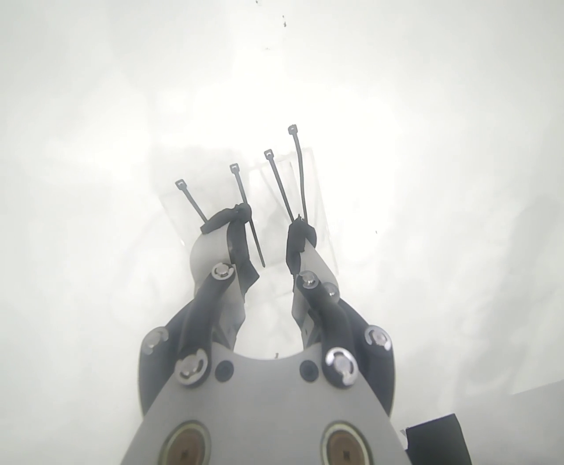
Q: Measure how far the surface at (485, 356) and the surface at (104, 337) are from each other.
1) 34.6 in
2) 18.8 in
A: 2) 18.8 in
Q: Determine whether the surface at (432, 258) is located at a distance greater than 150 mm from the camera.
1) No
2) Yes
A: 2) Yes
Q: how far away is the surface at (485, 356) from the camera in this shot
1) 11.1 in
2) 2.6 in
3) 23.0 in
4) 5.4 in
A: 1) 11.1 in
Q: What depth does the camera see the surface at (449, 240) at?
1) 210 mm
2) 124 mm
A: 1) 210 mm
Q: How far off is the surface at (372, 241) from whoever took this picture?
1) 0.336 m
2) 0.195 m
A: 2) 0.195 m
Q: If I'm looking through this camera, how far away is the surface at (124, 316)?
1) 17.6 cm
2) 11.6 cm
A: 1) 17.6 cm
